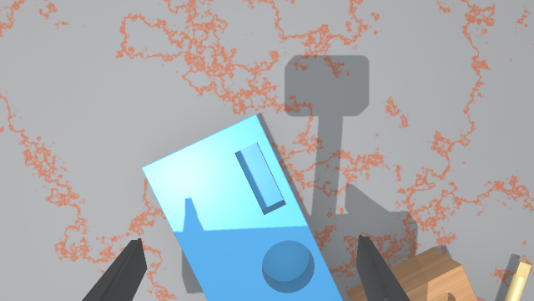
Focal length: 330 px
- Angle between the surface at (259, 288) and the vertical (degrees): 90
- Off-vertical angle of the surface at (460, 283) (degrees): 90
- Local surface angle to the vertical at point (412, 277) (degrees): 0
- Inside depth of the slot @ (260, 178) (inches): 0.6
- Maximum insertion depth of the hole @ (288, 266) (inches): 0.7
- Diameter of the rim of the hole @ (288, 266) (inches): 1.4
